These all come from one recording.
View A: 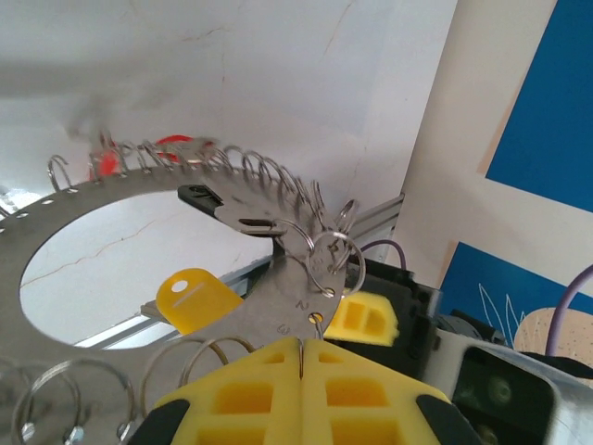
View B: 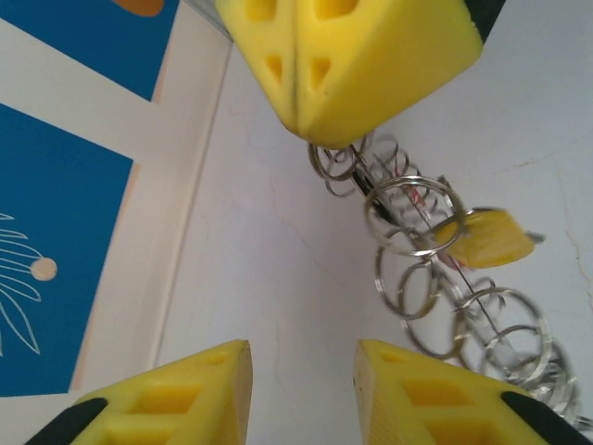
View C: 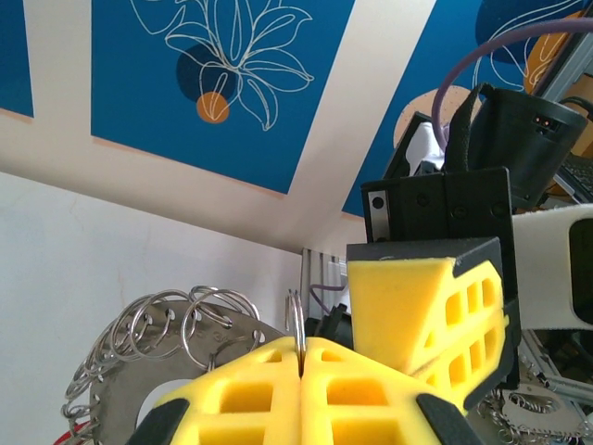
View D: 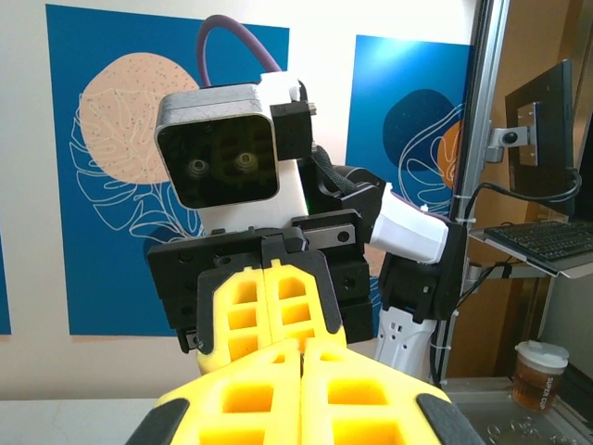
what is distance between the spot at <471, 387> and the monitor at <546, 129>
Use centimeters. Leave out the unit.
59.7
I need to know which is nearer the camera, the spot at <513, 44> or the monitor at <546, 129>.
monitor at <546, 129>
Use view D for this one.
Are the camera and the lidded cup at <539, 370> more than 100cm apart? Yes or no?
No.
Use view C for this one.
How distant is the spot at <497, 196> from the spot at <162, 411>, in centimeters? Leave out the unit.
13.9
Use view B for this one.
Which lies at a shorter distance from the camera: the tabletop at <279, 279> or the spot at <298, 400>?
spot at <298, 400>
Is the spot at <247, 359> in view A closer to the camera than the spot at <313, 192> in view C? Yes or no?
Yes.
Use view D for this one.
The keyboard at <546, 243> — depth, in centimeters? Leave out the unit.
68.7
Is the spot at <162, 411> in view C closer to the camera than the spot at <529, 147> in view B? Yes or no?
Yes.
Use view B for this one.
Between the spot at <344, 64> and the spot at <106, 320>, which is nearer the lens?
spot at <344, 64>
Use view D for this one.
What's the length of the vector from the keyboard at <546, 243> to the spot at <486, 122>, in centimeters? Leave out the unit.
25.7
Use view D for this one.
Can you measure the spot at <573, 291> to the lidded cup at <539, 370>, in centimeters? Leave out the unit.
177.6
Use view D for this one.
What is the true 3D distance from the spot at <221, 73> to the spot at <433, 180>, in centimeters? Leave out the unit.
46.2
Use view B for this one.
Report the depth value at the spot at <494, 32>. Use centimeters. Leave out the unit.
43.1
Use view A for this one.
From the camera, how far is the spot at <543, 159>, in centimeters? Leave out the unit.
55.4
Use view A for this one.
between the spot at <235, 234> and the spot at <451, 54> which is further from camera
spot at <451, 54>
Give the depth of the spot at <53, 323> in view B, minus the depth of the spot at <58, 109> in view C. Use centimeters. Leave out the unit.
-12.5
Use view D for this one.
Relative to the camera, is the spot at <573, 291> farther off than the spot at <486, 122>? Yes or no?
Yes.
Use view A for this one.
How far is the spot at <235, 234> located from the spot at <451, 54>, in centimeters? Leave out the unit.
48.4
